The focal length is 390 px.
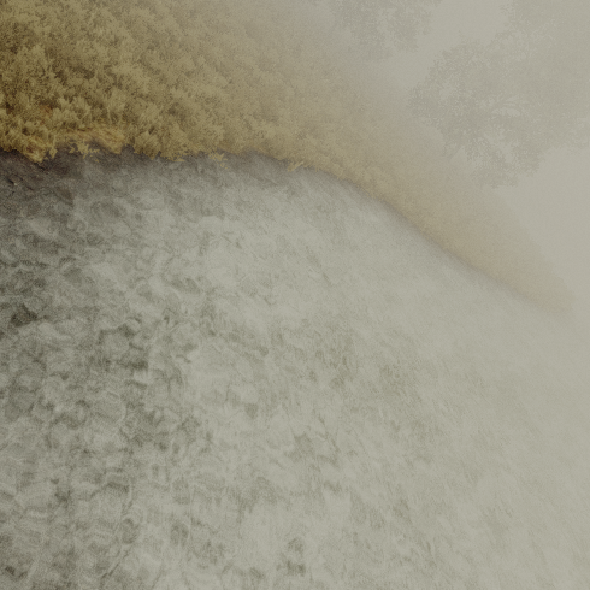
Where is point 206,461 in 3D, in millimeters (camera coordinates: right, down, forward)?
(-1022, 1938, 4545)

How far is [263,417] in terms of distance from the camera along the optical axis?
540 cm

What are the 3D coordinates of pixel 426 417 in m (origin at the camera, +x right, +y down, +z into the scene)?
(2.71, 2.50, 7.85)

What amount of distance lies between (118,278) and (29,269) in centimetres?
100

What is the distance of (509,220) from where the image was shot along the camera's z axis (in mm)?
31408

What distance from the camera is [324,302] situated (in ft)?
26.5

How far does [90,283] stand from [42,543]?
2811 mm

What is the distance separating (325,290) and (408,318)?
2950 mm

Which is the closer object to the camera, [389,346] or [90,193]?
[90,193]

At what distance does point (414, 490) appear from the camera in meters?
6.35

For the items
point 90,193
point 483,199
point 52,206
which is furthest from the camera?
point 483,199

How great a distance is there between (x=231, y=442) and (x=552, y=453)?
9.96 meters

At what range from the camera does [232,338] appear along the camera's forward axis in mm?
5902

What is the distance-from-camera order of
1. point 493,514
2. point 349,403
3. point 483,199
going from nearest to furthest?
1. point 349,403
2. point 493,514
3. point 483,199

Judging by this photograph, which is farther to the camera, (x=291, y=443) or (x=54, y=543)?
(x=291, y=443)

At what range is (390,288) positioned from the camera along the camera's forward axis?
10.5 metres

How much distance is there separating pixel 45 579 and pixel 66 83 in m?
6.78

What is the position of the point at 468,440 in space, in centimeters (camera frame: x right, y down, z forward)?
(378, 314, 831)

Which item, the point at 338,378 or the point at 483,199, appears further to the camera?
the point at 483,199

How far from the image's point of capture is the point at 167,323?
17.5ft

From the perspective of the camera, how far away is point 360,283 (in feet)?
31.4

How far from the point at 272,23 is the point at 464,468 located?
71.6 ft

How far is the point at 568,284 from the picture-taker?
33999 millimetres
